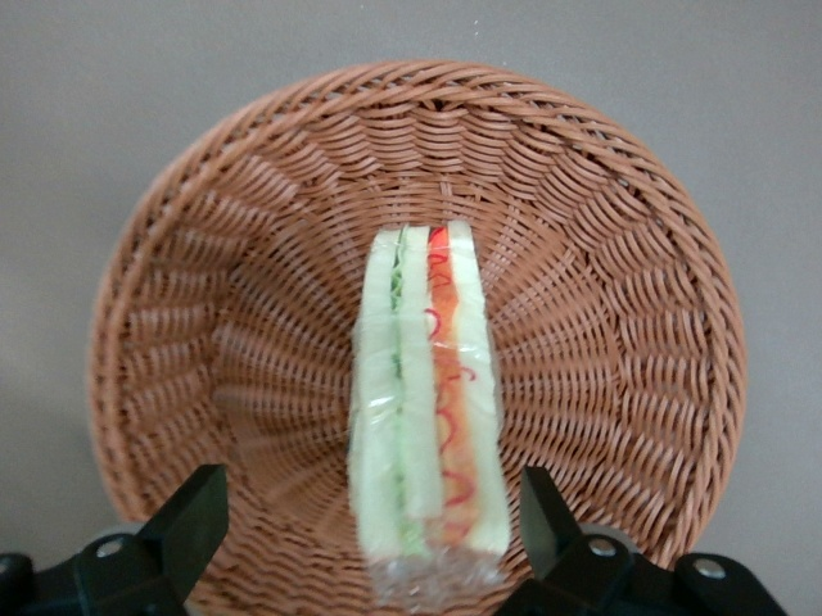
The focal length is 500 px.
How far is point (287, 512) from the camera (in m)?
0.277
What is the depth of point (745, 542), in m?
0.290
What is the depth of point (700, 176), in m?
0.254
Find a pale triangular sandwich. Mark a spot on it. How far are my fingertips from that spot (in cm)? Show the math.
Where the fingertips would meet: at (377, 474), depth ≈ 16.3 cm
Pale triangular sandwich: at (424, 399), depth ≈ 17.5 cm
Ahead = object depth - fingertip depth = 17.5 - 16.3 = 1.2 cm
Right of the fingertips ≈ 1.6 cm
Down from the fingertips ≈ -2.3 cm
Distance = sqrt(ahead^2 + right^2 + down^2) = sqrt(1.2^2 + 1.6^2 + (-2.3)^2) = 3.0 cm
